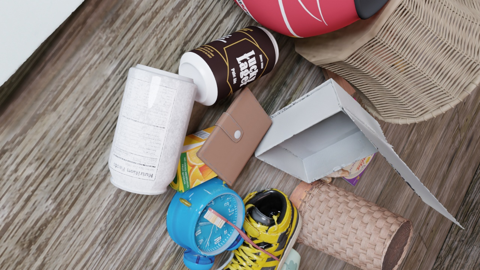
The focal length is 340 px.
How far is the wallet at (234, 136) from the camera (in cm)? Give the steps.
Edge pixels: (258, 101), (212, 170)
Physical size ≈ 11.8 cm
Apparent size = sqrt((258 - 212)^2 + (170 - 101)^2) = 83 px
Distance = focal length * physical size / apparent size = 340 * 11.8 / 83 = 48.3 cm
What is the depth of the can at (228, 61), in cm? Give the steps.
Edge pixels: (193, 82), (274, 37)
Physical size ≈ 12.3 cm
Apparent size = sqrt((274 - 193)^2 + (82 - 37)^2) = 93 px
Distance = focal length * physical size / apparent size = 340 * 12.3 / 93 = 45.0 cm
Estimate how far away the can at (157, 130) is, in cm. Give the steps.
Edge pixels: (165, 70), (135, 192)
Physical size ≈ 14.6 cm
Apparent size = sqrt((165 - 135)^2 + (192 - 70)^2) = 126 px
Distance = focal length * physical size / apparent size = 340 * 14.6 / 126 = 39.4 cm
